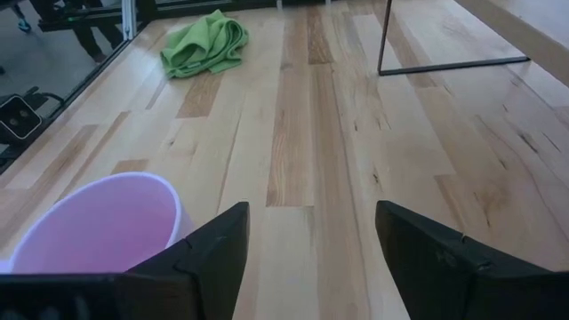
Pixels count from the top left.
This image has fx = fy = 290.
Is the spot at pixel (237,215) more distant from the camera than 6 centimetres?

Yes.

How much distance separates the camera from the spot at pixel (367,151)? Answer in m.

0.301 metres.

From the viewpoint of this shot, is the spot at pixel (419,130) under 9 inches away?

No.

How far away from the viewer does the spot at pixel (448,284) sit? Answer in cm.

6.6 centimetres.

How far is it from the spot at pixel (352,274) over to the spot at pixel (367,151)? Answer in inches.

5.2 inches.

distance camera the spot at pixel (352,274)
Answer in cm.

21.5 centimetres.

